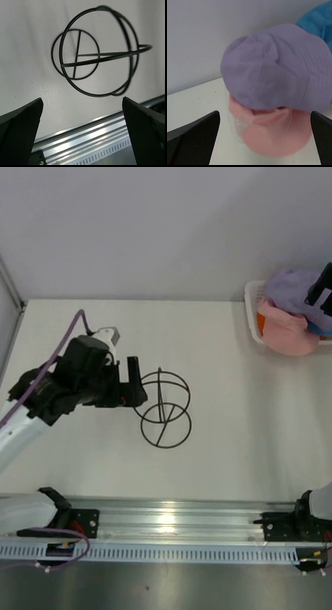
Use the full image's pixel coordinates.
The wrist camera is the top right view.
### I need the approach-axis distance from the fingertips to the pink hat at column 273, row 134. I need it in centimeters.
Close to 4.2 centimeters.

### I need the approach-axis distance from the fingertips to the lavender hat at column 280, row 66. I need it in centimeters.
Close to 10.2 centimeters.

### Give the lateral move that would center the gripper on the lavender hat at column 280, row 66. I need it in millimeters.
Roughly 23 millimeters right for the lavender hat at column 280, row 66.

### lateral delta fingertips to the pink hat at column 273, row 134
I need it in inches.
About 0.5 inches right, I think.

